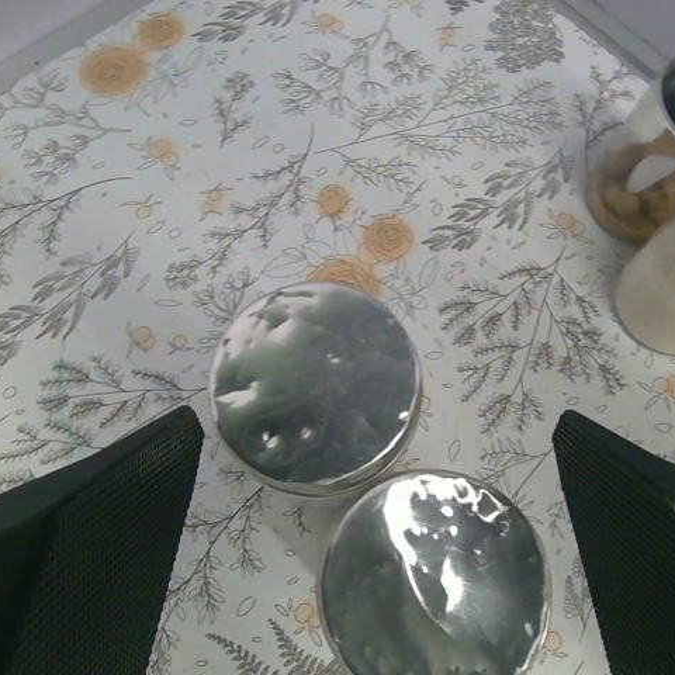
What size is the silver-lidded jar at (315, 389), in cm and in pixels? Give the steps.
Real span ≈ 5.7 cm
Endpoints: (315, 283), (315, 497)
Span in the image = 497 - 283 = 214 px
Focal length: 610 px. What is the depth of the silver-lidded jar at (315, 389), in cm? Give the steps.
Distance = focal length × real span / span in the image = 610 × 5.7 / 214 = 16.2 cm
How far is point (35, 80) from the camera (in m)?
0.36
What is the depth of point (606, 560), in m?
0.12
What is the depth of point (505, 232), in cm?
34.7
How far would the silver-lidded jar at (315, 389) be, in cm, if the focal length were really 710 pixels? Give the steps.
Distance = focal length × real span / span in the image = 710 × 5.7 / 214 = 18.9 cm
